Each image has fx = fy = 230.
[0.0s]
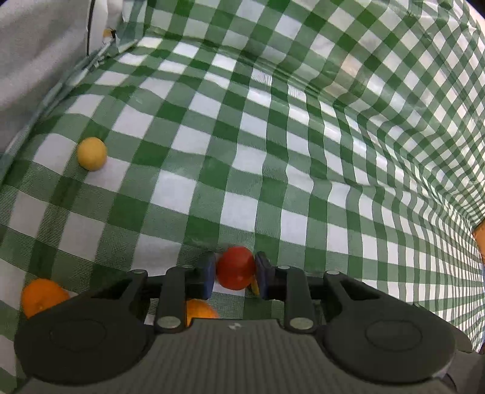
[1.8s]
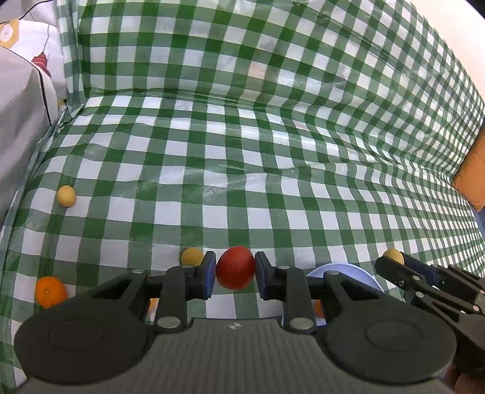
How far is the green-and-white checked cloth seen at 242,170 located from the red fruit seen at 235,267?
23.0 centimeters
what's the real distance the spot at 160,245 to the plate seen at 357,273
27.4 centimeters
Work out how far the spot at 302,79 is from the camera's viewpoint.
40.1 centimeters
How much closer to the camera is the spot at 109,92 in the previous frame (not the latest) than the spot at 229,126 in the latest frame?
20.7 centimeters
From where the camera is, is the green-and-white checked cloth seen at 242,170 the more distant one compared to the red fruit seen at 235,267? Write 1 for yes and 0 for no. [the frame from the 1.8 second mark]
1
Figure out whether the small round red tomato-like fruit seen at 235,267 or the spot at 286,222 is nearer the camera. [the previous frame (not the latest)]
the small round red tomato-like fruit seen at 235,267
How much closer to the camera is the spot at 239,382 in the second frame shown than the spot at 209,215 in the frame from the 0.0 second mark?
15.3 centimeters
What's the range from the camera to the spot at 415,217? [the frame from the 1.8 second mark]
43.9 centimeters
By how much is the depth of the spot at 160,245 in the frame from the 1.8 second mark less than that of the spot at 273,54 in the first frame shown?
3.8 centimeters
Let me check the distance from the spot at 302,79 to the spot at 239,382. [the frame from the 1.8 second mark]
48.6 centimeters
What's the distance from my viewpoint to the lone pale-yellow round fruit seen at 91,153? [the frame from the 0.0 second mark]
15.0 centimeters
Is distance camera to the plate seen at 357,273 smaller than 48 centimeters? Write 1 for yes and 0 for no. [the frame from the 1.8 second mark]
1
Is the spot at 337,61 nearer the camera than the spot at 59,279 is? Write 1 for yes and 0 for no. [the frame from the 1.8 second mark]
0
